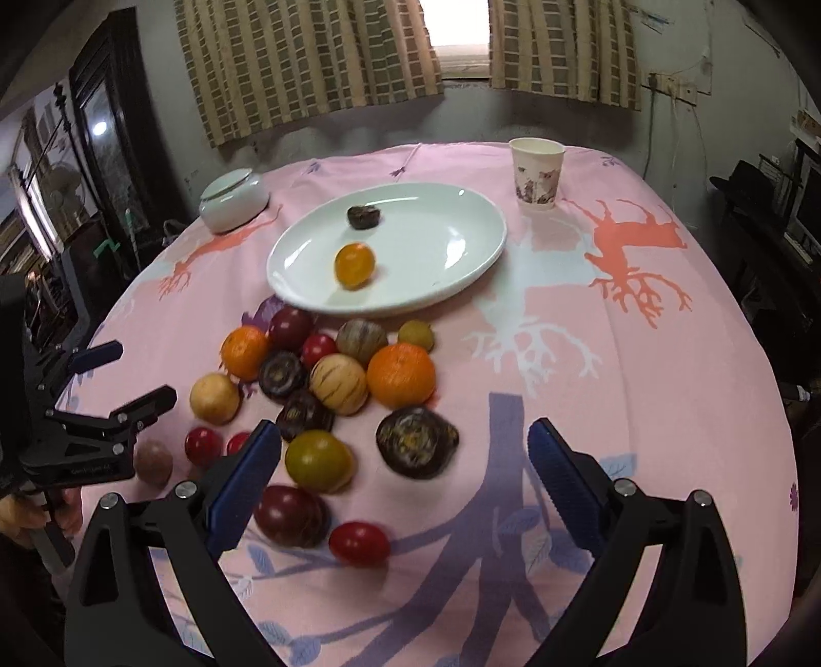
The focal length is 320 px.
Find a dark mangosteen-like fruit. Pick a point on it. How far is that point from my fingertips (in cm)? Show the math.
Where the fingertips would meet: at (409, 421), depth: about 12.9 cm
Dark mangosteen-like fruit: at (417, 443), depth: about 17.2 cm
Forward = object depth - fingertip depth = 17.2 - 12.9 = 4.3 cm
Right of the fingertips: about 0.5 cm
Down from the fingertips: about 2.5 cm
Distance = sqrt(forward^2 + right^2 + down^2) = sqrt(4.3^2 + 0.5^2 + 2.5^2) = 5.0 cm
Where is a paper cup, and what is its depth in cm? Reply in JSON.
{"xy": [536, 173], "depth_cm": 31.7}
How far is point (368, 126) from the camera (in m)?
0.920
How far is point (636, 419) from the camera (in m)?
0.166
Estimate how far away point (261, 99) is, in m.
0.805
